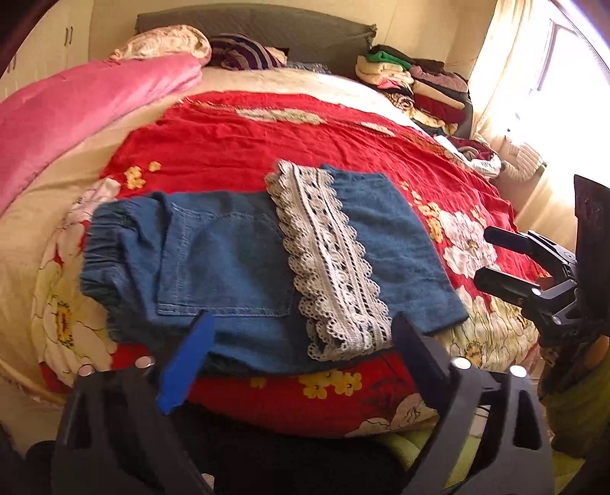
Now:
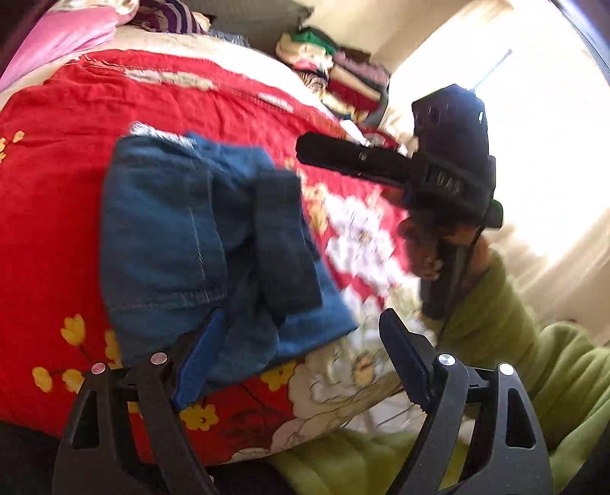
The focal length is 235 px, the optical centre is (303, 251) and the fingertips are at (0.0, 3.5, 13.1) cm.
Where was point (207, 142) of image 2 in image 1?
[339, 173]
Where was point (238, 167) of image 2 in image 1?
[371, 192]
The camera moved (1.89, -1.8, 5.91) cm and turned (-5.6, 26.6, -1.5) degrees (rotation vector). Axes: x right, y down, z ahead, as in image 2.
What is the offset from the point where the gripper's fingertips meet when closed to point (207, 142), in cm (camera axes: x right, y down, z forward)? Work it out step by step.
In image 1: (339, 173)
Lens distortion: too large to triangulate
Depth ≈ 20.2 cm
Right of the camera ≈ -9.5 cm
Down from the camera ≈ -10.8 cm
From the fingertips = (right, down, depth) − fingertips = (-9.5, -10.8, 20.2) − (0.0, 3.5, 13.1) = (-9.5, -14.3, 7.1) cm
Is that point where the fingertips would close? no
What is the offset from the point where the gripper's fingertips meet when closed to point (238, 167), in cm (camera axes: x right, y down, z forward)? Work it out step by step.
In image 1: (371, 192)
Lens distortion: too large to triangulate
Depth ≈ 20.6 cm
Right of the camera ≈ -6.1 cm
Down from the camera ≈ -7.9 cm
From the fingertips = (right, down, depth) − fingertips = (-6.1, -7.9, 20.6) − (0.0, 3.5, 13.1) = (-6.1, -11.4, 7.5) cm
Is that point where the fingertips would close? no
